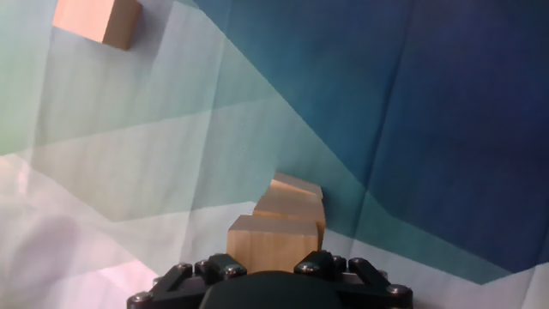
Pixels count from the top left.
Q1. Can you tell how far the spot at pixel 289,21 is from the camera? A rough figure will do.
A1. 46 centimetres

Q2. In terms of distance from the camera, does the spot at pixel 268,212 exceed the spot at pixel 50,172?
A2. No

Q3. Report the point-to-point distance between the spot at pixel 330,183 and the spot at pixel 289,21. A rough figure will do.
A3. 20 centimetres

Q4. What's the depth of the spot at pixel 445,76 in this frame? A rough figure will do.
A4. 45 centimetres

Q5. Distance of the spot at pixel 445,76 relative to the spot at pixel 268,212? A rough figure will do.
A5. 31 centimetres

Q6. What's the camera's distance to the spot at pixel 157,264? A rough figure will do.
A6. 50 centimetres

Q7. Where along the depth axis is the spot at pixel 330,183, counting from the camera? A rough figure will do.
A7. 47 centimetres

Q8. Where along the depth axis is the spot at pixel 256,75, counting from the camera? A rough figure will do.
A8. 47 centimetres

